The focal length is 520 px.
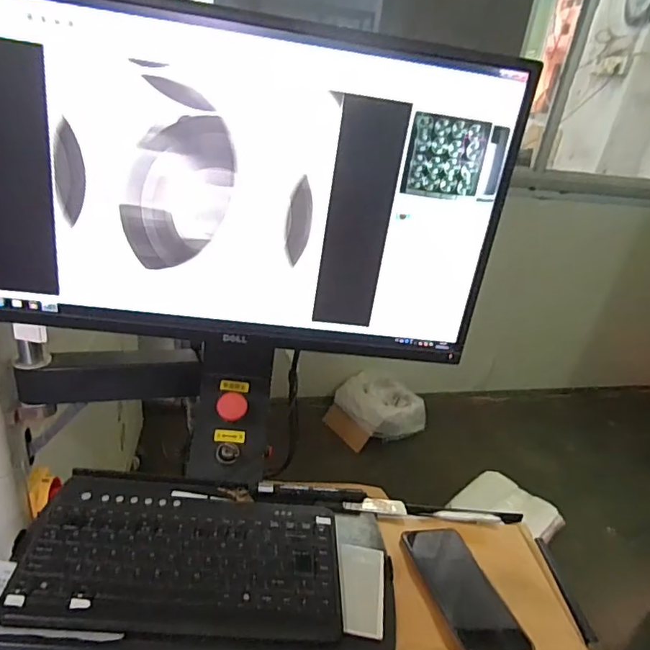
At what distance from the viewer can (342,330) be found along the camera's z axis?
24.35 inches

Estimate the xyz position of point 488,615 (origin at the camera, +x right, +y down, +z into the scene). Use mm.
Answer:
(167, 298, 514)

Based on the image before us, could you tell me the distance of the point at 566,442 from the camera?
200.3 cm

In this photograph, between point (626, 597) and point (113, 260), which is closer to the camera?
point (113, 260)

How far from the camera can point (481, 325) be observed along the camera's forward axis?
8.204ft

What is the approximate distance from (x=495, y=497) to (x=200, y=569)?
1268 millimetres

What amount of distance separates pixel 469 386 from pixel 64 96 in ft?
7.714

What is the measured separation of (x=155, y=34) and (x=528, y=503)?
4.966 feet

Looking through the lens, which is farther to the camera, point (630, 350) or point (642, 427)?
point (630, 350)

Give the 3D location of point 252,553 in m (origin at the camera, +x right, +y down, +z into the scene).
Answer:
(-0.077, 0.241, 0.524)

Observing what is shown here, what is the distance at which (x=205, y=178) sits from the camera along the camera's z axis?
0.543m

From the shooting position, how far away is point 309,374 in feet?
7.072

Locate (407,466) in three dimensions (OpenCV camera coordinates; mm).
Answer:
(332, 581, 2081)

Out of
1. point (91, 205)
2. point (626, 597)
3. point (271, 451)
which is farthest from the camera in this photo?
point (626, 597)

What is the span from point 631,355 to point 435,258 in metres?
2.271

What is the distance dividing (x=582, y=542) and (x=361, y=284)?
5.546 feet

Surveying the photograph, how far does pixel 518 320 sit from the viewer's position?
249.2 cm

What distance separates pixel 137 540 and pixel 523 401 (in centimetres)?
187.1

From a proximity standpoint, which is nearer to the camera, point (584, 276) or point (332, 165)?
point (332, 165)

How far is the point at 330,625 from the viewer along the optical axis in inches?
18.71

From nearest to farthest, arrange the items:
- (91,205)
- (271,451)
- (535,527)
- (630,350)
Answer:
(91,205) < (271,451) < (535,527) < (630,350)

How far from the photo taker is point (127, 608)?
45.7 centimetres

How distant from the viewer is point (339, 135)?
54.5 cm
